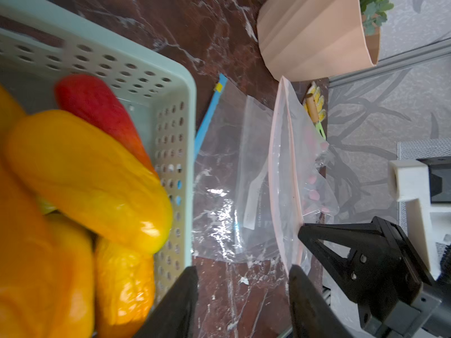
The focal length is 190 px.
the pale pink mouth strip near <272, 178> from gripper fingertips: 13.1 cm
